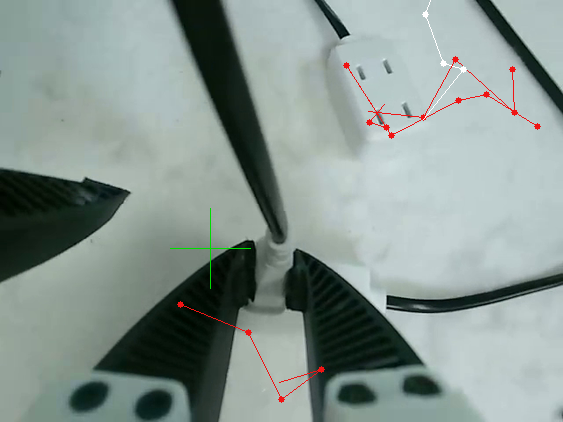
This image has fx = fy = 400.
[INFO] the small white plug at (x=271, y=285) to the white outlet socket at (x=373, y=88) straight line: 0.094 m
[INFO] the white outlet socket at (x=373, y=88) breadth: 0.034 m
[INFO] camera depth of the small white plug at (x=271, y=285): 0.124 m
